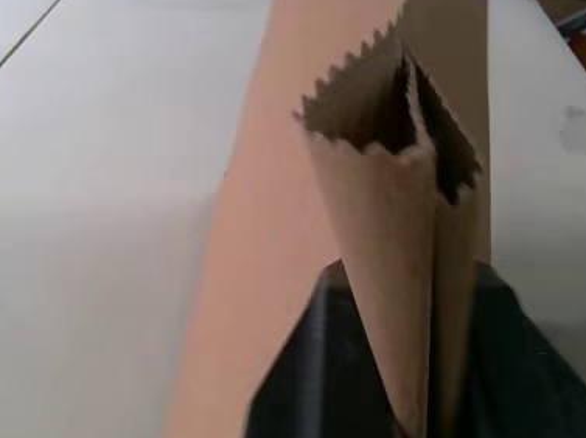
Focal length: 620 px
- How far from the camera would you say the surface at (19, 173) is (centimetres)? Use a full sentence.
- In this image, the depth of the surface at (19, 173) is roughly 28.0 cm.
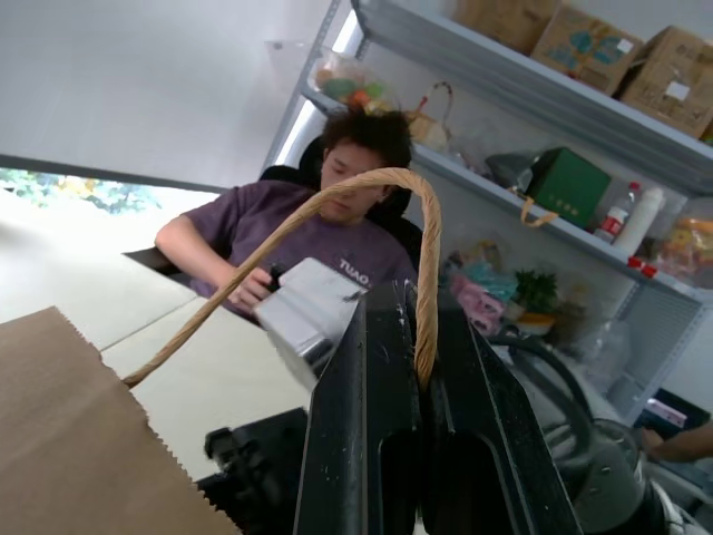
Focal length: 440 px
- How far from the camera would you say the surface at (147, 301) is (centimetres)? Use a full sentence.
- In this image, the depth of the surface at (147, 301) is roughly 55.5 cm.
